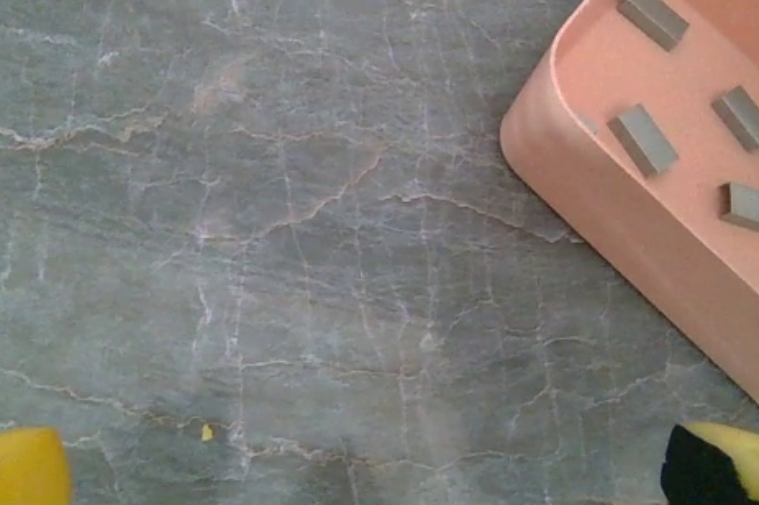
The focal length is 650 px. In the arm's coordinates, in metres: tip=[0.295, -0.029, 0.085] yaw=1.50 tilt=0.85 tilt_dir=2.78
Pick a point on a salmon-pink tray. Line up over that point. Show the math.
Salmon-pink tray: at (699, 120)
Spot straight below the gripper: (273, 461)
Offset right in the picture: about 0.151 m
Offset up in the picture: about 0.115 m
Picture right, in the arm's axes = (cos(yaw), sin(yaw)) = (cos(1.50), sin(1.50)) = (0.071, 0.997)
Picture up, in the arm's axes = (-sin(yaw), cos(yaw)) = (-0.997, 0.071)
Move = offset right * picture right + offset up * picture up = 0.151 * (0.071, 0.997) + 0.115 * (-0.997, 0.071) = (-0.104, 0.159) m
New position = tip + move = (0.295, -0.029) + (-0.104, 0.159) = (0.191, 0.130) m
Length of the move = sqrt((-0.104)^2 + 0.159^2) = 0.190 m
Lined up already (within 0.02 m)? 0.190 >= 0.02, so no
